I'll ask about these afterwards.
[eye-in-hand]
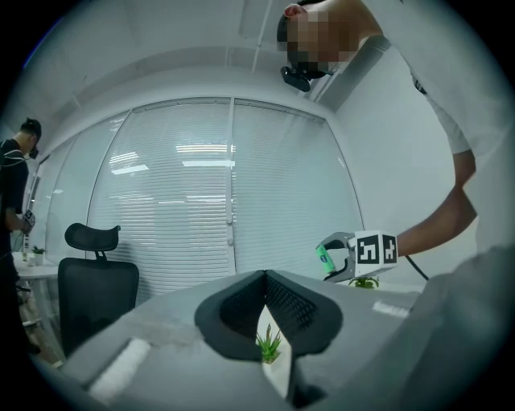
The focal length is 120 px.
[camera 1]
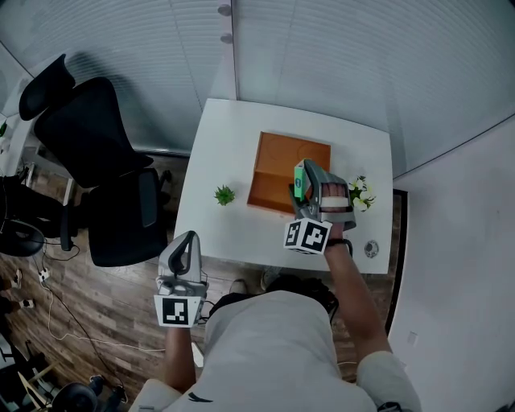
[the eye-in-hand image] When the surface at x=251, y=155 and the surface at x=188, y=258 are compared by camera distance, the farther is the surface at x=251, y=155.
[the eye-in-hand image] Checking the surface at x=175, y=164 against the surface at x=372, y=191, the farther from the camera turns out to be the surface at x=372, y=191.
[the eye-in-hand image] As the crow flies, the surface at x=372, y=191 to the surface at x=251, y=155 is 41.2 inches.
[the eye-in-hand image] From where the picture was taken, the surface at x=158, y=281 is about 18.8 inches away.
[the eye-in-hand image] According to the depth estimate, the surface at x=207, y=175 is 26.6 inches from the camera.
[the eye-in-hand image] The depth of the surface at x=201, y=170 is 26.6 inches.
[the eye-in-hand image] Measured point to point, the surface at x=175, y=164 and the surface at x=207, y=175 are 8.8 inches apart.
